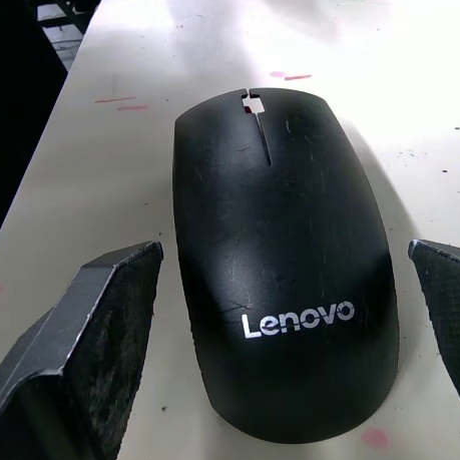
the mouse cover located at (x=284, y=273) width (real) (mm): 58
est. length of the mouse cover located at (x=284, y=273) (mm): 108
